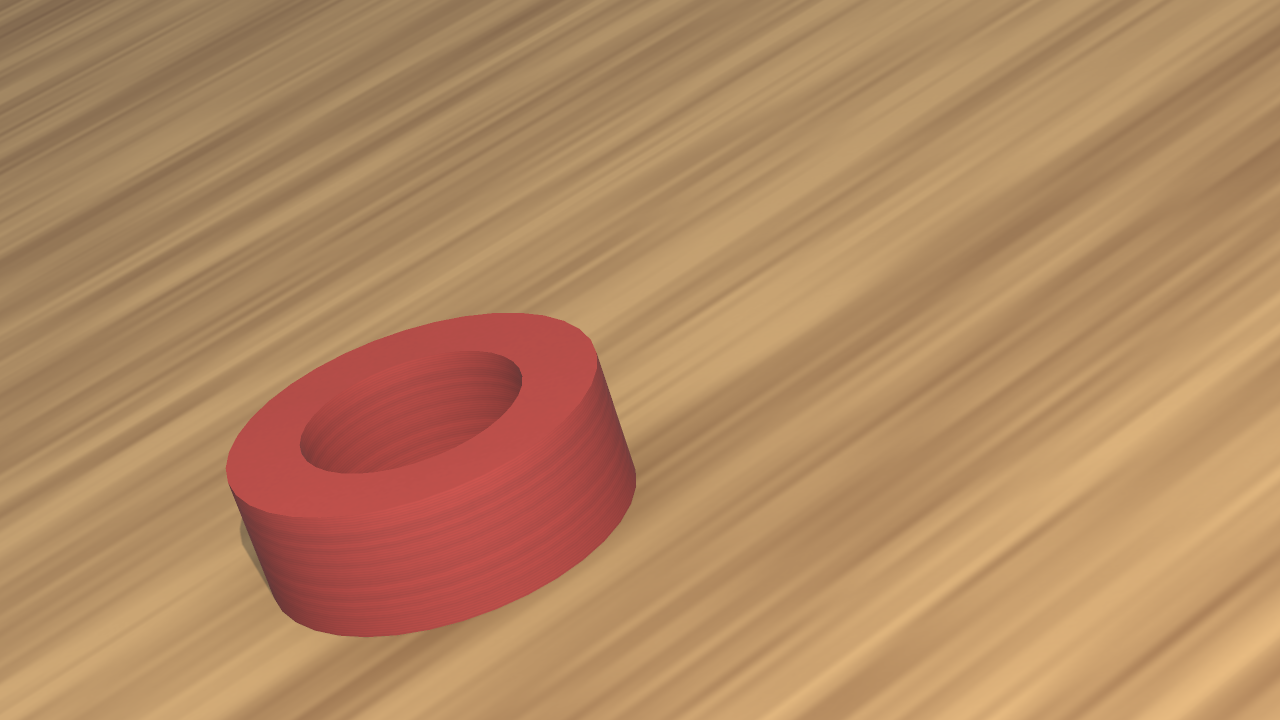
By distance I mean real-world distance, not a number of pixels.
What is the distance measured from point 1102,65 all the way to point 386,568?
168 mm

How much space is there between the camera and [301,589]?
42.7 centimetres

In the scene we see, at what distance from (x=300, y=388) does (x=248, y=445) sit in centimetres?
1.5

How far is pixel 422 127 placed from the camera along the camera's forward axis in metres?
0.58

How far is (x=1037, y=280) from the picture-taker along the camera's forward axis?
46.0cm

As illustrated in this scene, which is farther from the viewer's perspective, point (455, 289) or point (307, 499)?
point (455, 289)

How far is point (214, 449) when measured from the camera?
48.9 centimetres

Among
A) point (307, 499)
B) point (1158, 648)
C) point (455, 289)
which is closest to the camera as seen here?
point (1158, 648)

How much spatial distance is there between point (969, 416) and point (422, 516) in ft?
0.25

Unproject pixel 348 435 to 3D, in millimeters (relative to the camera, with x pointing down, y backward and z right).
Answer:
(11, -450, -41)

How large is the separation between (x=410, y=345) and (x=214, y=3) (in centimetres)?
24.9

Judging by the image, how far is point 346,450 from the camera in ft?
1.48

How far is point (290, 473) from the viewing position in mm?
430

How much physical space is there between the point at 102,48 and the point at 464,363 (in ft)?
0.84

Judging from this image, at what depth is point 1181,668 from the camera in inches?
14.35

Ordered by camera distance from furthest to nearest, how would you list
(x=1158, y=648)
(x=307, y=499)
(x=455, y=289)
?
(x=455, y=289) → (x=307, y=499) → (x=1158, y=648)

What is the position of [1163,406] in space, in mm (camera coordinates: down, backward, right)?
(6, -418, 69)

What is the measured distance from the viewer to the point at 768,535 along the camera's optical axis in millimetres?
418

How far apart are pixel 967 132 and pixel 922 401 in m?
0.09

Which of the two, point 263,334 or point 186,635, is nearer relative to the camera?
point 186,635

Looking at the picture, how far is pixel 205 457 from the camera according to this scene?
48.8 centimetres

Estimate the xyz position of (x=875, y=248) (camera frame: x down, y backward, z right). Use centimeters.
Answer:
(-1.7, -48.5, 3.6)

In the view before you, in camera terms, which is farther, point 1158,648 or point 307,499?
point 307,499
